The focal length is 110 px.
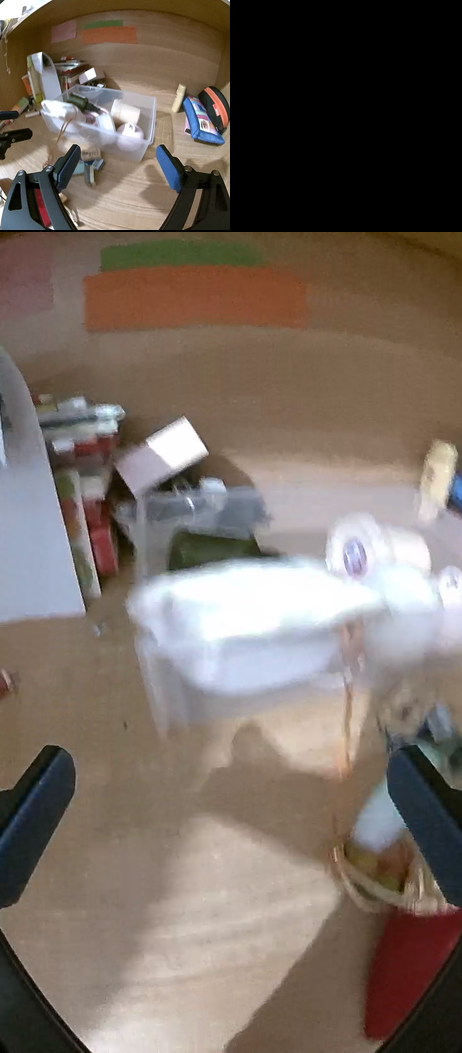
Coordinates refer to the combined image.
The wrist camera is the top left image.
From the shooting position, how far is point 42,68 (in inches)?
9.98

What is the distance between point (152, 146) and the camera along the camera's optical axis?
0.24 meters

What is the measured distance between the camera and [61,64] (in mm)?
342

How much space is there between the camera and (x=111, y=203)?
14.1 centimetres

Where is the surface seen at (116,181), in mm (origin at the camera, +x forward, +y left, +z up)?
(176, -3, -124)

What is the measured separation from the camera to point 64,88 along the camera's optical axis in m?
0.36

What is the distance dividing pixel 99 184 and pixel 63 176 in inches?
5.28

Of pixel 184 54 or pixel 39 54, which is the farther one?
pixel 184 54

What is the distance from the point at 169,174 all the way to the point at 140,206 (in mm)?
123

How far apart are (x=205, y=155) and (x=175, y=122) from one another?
5.75 inches

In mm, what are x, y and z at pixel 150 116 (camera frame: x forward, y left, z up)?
(316, -106, -4)

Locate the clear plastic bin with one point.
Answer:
(148, 113)

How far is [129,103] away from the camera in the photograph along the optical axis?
31.7 centimetres

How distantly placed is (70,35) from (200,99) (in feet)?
1.79

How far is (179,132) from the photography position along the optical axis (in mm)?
274

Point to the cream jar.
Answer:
[125, 111]

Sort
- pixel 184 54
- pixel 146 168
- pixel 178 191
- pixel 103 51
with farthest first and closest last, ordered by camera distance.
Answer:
pixel 103 51
pixel 184 54
pixel 146 168
pixel 178 191

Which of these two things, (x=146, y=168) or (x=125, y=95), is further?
(x=125, y=95)

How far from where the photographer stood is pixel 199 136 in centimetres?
20.1

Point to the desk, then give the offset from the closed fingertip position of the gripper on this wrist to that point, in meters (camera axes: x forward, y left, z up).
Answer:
(155, 194), offset (0.020, -0.067, -0.104)
